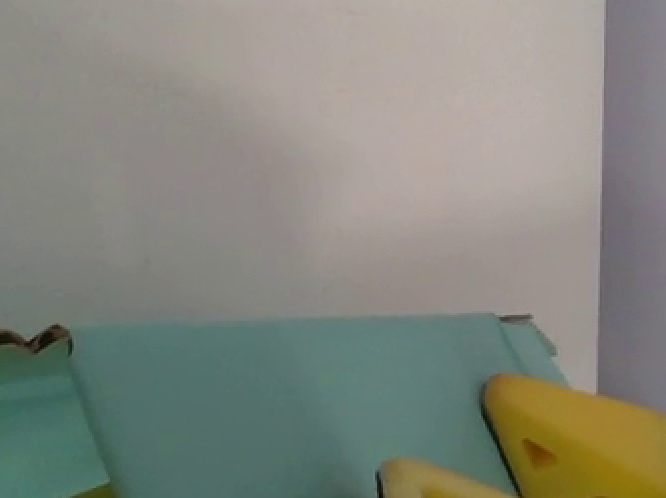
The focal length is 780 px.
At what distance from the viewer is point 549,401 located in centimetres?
15.9

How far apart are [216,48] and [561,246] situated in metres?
0.360

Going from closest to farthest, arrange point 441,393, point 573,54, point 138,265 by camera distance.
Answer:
1. point 441,393
2. point 138,265
3. point 573,54

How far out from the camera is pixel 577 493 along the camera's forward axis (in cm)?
14.9

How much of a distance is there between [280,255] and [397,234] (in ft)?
0.287

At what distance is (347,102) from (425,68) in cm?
7.0

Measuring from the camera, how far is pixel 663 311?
2.078 ft

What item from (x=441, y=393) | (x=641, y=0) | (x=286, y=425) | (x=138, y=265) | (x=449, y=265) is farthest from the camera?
(x=641, y=0)

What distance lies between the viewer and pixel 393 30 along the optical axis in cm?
34.3

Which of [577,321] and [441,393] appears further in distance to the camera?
[577,321]

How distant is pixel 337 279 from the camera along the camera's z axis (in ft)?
1.053

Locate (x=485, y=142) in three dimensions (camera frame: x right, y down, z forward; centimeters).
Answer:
(8.3, -5.9, 43.3)

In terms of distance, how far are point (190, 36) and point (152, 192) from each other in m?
0.051

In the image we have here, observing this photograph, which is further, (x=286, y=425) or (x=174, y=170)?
(x=174, y=170)

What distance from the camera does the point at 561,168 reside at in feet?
1.763

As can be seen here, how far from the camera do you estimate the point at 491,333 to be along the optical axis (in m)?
0.184

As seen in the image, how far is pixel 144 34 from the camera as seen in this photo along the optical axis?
8.87 inches

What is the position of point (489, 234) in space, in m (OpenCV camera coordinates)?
(0.087, -0.009, 0.444)

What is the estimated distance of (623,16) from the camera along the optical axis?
0.623 m

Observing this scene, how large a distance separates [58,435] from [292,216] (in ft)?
0.398

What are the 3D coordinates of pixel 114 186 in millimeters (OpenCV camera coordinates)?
(-63, -18, 221)

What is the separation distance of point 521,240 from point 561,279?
8.3 cm

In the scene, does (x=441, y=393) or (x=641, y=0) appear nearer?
(x=441, y=393)
